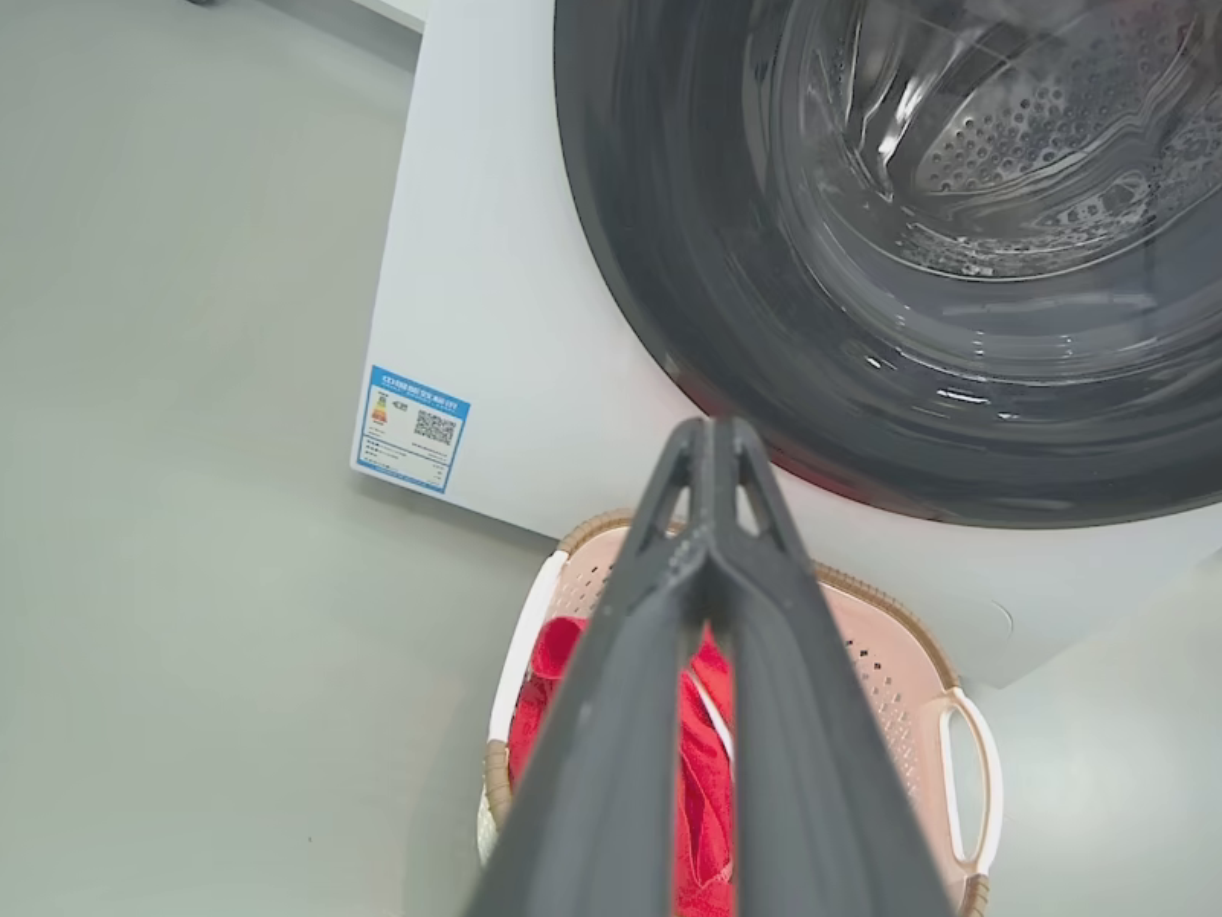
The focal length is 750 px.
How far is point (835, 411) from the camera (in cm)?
43.9
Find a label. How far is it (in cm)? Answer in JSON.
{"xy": [411, 424], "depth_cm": 54.5}
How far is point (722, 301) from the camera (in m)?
0.412
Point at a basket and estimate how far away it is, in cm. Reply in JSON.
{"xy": [905, 672], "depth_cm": 52.4}
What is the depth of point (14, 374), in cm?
51.8
